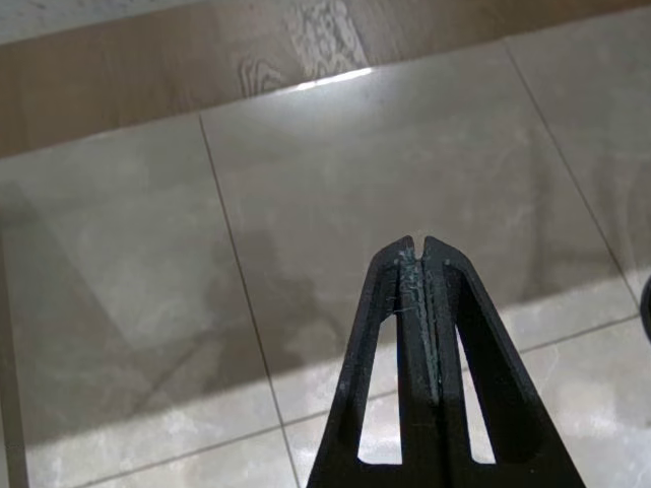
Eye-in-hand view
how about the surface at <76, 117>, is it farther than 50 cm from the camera yes
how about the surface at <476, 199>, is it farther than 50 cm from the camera yes
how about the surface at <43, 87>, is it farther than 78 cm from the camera yes
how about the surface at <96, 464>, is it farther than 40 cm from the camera yes
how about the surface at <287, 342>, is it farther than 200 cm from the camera no
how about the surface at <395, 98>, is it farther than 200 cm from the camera no
